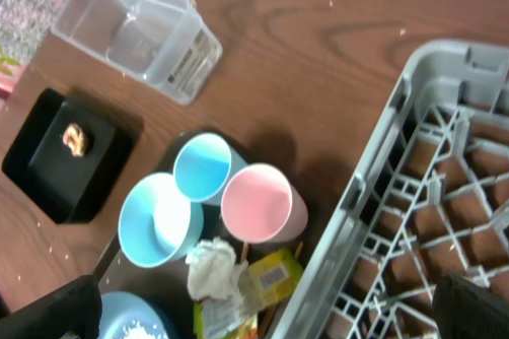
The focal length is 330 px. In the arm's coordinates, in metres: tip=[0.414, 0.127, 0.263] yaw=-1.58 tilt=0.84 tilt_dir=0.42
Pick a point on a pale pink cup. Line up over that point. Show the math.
Pale pink cup: pixel (264, 204)
Going straight down, the gripper lands at: (381, 293)
Offset right in the image: about -0.114 m
Offset up in the image: about 0.092 m
Image right, in the arm's axes = (cos(yaw), sin(yaw)) = (cos(-1.58), sin(-1.58)) = (-0.009, -1.000)
Image up, in the arm's axes = (-sin(yaw), cos(yaw)) = (1.000, -0.009)
Move = offset right * image right + offset up * image up = -0.114 * (-0.009, -1.000) + 0.092 * (1.000, -0.009) = (0.093, 0.113) m
New position = tip + move = (0.414, 0.127) + (0.093, 0.113) = (0.507, 0.240) m
Distance to move = sqrt(0.093^2 + 0.113^2) = 0.146 m
Lined up before moving (within 0.02 m)? 0.146 >= 0.02, so no
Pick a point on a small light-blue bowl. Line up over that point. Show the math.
Small light-blue bowl: pixel (128, 310)
Going straight down, the gripper lands at: (381, 293)
Offset right in the image: about -0.327 m
Offset up in the image: about -0.026 m
Image right, in the arm's axes = (cos(yaw), sin(yaw)) = (cos(-1.58), sin(-1.58)) = (-0.009, -1.000)
Image up, in the arm's axes = (-sin(yaw), cos(yaw)) = (1.000, -0.009)
Move = offset right * image right + offset up * image up = -0.327 * (-0.009, -1.000) + (-0.026) * (1.000, -0.009) = (-0.023, 0.327) m
New position = tip + move = (0.414, 0.127) + (-0.023, 0.327) = (0.391, 0.454) m
Distance to move = sqrt((-0.023)^2 + 0.327^2) = 0.328 m
Lined up before moving (within 0.02 m)? 0.328 >= 0.02, so no
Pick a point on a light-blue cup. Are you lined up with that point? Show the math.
Light-blue cup: pixel (209, 162)
Going straight down, the gripper lands at: (381, 293)
Offset right in the image: about -0.180 m
Offset up in the image: about 0.146 m
Image right, in the arm's axes = (cos(yaw), sin(yaw)) = (cos(-1.58), sin(-1.58)) = (-0.009, -1.000)
Image up, in the arm's axes = (-sin(yaw), cos(yaw)) = (1.000, -0.009)
Move = offset right * image right + offset up * image up = -0.180 * (-0.009, -1.000) + 0.146 * (1.000, -0.009) = (0.148, 0.179) m
New position = tip + move = (0.414, 0.127) + (0.148, 0.179) = (0.562, 0.306) m
Distance to move = sqrt(0.148^2 + 0.179^2) = 0.232 m
Lined up (within 0.02 m)? 0.232 >= 0.02, so no
